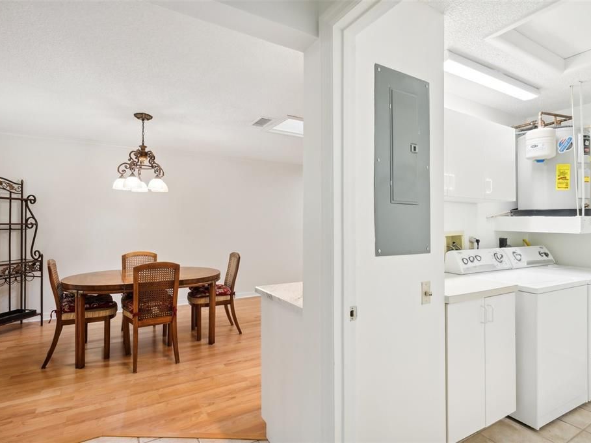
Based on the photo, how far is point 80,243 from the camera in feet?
14.9

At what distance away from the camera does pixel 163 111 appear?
3370 mm

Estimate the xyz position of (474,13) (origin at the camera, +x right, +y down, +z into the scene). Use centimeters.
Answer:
(97, -113, 185)

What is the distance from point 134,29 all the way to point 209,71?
627 mm

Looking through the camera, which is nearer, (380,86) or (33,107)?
(380,86)

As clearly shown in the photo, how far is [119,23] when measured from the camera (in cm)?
192

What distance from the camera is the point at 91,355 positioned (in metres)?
3.16

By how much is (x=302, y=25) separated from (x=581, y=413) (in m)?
2.88

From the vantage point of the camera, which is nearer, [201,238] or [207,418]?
[207,418]

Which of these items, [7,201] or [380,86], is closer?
[380,86]

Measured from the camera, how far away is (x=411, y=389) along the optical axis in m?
1.60

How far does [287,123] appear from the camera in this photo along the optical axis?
4.01 meters

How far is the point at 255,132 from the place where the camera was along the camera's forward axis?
13.8 feet

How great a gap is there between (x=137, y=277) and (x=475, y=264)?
2.67 meters

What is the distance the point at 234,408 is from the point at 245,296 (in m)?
3.50

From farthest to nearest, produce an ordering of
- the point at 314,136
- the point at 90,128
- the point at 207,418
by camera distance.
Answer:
the point at 90,128 > the point at 207,418 > the point at 314,136

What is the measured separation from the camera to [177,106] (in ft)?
10.6

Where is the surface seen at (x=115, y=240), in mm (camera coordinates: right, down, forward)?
(-2540, 272, 4772)

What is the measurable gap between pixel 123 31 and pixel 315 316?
1959 mm

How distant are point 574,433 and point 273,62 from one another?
3.01m

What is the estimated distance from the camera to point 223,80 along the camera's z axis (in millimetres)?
2690

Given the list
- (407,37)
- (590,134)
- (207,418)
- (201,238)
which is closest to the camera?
(407,37)

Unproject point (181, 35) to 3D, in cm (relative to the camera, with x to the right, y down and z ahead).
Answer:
(-69, -113, 206)
